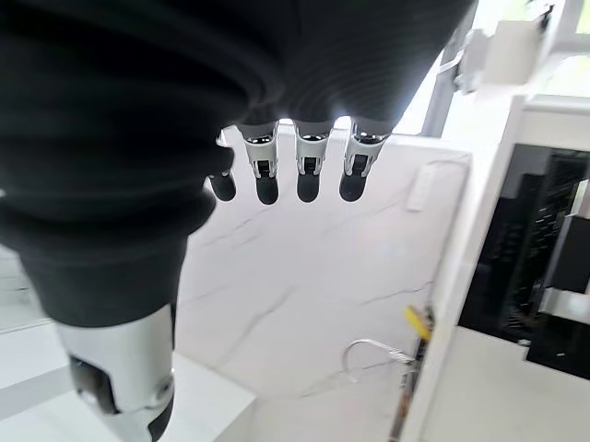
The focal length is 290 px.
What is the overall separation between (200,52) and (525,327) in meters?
1.083

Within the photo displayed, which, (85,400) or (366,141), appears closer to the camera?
(85,400)

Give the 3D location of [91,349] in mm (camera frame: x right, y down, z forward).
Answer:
(-41, 25, 63)

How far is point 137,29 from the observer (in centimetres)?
4.4

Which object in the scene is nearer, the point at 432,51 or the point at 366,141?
the point at 432,51

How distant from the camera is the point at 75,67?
4.1cm

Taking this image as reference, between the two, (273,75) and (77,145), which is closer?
(77,145)

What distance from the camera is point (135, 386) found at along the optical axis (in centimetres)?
6.8

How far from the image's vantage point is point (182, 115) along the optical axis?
2.04 inches

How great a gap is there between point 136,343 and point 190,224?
29 mm

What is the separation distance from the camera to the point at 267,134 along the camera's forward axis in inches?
6.04

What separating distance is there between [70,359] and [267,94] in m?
0.080

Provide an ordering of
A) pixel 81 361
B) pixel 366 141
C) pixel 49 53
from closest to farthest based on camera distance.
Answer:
pixel 49 53 < pixel 81 361 < pixel 366 141

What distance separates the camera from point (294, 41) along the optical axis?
0.229ft

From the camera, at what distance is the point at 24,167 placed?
0.045 meters

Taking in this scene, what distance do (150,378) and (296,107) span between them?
88mm

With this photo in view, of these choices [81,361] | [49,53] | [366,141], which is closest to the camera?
[49,53]

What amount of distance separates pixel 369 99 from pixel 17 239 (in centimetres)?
8.6

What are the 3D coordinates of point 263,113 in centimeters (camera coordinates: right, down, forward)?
(-0.6, -4.7, 11.0)

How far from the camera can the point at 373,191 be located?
55.35 inches

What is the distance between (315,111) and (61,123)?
0.072 metres

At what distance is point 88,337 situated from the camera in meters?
0.062

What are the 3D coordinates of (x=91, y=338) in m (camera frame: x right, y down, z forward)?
(-0.040, 0.022, 0.062)
